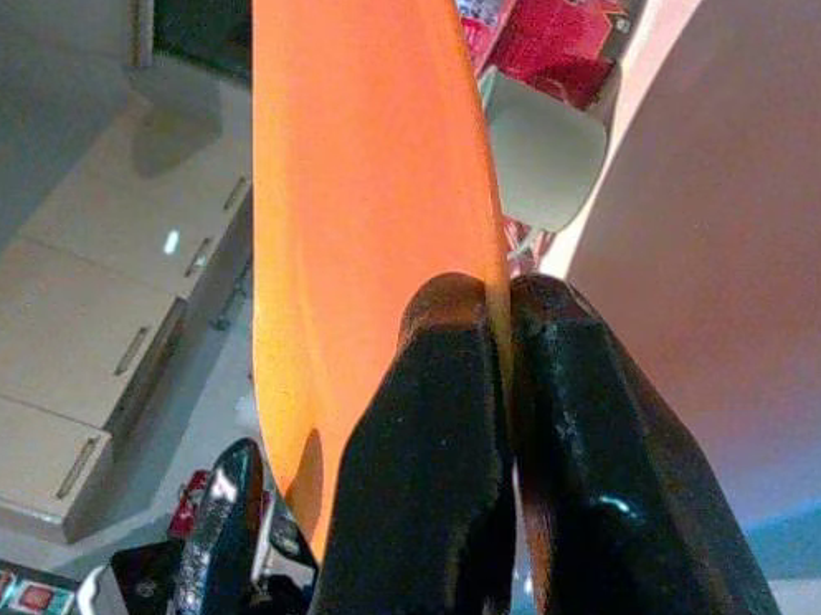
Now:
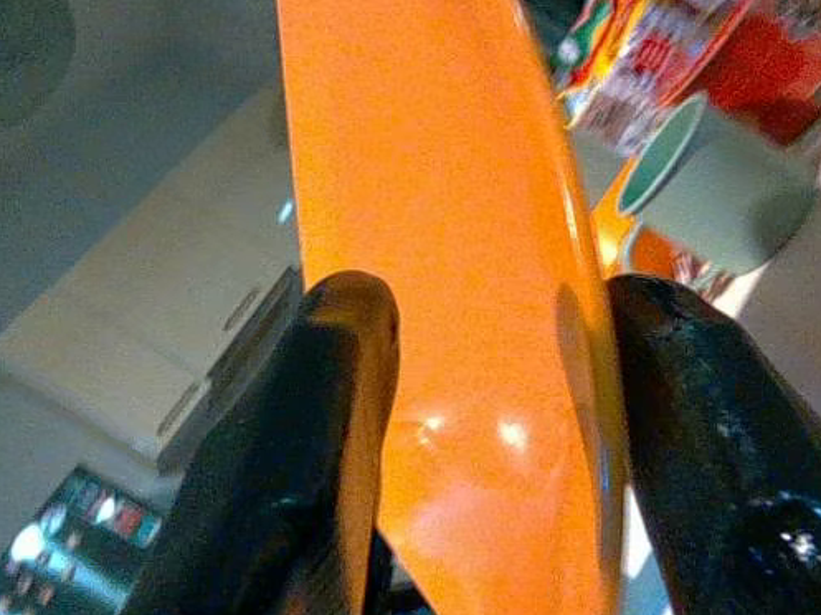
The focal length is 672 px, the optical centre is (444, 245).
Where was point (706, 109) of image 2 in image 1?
[498, 81]
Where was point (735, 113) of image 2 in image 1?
[535, 80]
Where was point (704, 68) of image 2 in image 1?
[497, 41]
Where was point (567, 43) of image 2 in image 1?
hidden
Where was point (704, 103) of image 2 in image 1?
[496, 75]
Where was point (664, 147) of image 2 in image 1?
hidden
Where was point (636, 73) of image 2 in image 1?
hidden
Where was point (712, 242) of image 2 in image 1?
[524, 206]
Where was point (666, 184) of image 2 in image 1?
hidden
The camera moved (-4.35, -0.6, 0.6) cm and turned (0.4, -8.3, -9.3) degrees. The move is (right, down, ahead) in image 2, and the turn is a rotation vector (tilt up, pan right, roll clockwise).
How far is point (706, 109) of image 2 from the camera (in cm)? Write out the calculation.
In image 1: (498, 81)
Lens distortion: small
Without the rotation = (498, 81) rotated by (-0.4, 8.3, 9.3) degrees = (624, 101)
Parallax in x = 624 - 706 = -82 px
Pixels from centre = 624 - 444 = 180 px
Depth = (focal length * move right - pixels from centre * move ahead) / parallax = (672 * (-4.35) - 180 * 0.6) / (-82) = (-2923.2 - 108) / (-82) = -3031.2 / (-82) = 37.0 cm
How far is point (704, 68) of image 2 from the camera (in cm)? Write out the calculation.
In image 1: (497, 41)
Lens distortion: small
Without the rotation = (497, 41) rotated by (-0.4, 8.3, 9.3) degrees = (629, 60)
Parallax in x = 629 - 704 = -75 px
Pixels from centre = 629 - 444 = 185 px
Depth = (focal length * move right - pixels from centre * move ahead) / parallax = (672 * (-4.35) - 185 * 0.6) / (-75) = (-2923.2 - 111) / (-75) = -3034.2 / (-75) = 40.5 cm
